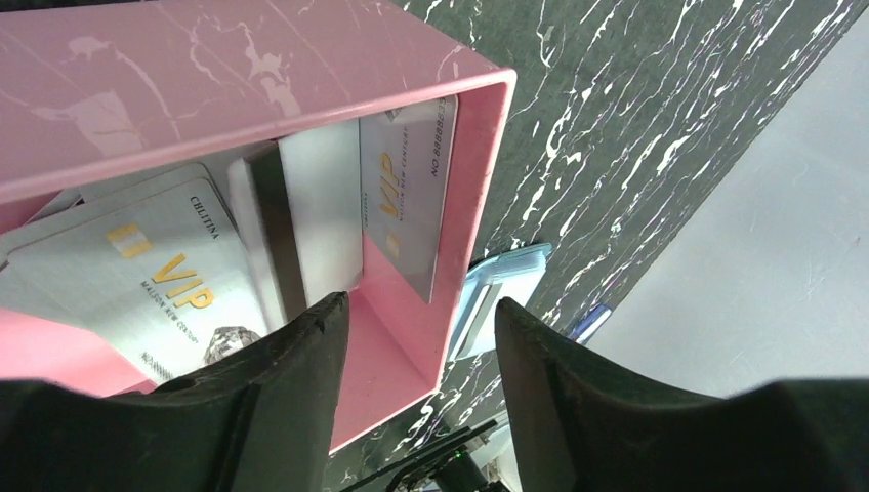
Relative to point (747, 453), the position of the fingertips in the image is higher.
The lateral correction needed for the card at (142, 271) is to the left.
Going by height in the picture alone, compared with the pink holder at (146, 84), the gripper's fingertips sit lower.
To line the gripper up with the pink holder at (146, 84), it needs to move 0.050 m to the left.
